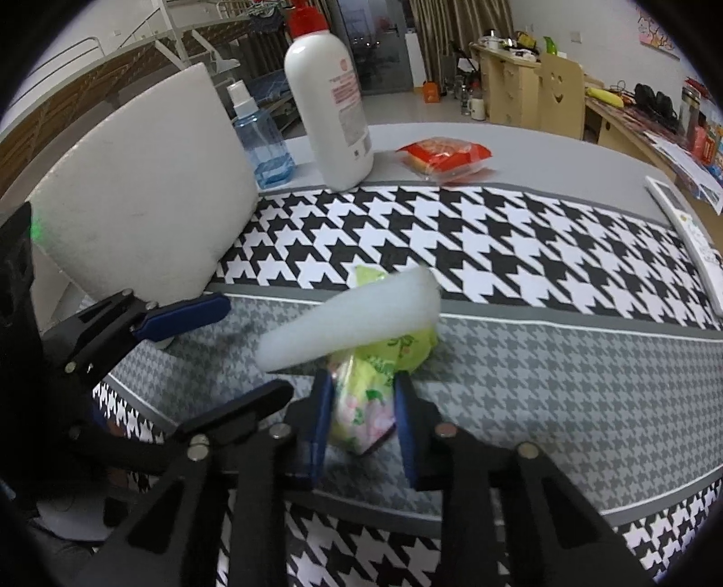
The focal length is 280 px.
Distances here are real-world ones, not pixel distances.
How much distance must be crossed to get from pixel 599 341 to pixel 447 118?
103.64 inches

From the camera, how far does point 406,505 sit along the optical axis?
0.097 metres

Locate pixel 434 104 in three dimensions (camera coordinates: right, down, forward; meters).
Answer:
(0.771, -2.159, 2.281)

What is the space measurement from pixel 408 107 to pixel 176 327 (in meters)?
3.101

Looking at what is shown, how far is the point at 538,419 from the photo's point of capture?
0.338 feet

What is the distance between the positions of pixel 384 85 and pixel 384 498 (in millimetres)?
3950

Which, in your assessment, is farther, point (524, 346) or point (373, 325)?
point (524, 346)

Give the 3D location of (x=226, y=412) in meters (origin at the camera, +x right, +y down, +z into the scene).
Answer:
(-0.052, 0.040, 0.092)

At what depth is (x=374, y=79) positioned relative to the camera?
2.666 metres

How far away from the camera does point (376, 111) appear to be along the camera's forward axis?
2.378 m

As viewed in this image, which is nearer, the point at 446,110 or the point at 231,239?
the point at 231,239

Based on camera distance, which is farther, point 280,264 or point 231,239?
point 231,239

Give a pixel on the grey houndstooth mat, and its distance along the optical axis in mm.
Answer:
(565,384), 108 mm

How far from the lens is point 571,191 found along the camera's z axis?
0.181 metres

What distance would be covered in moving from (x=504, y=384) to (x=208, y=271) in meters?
0.221

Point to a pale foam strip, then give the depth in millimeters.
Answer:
(353, 323), 98 millimeters

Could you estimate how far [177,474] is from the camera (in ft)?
0.171

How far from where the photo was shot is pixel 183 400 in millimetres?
149

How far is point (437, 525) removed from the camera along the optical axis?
0.089m
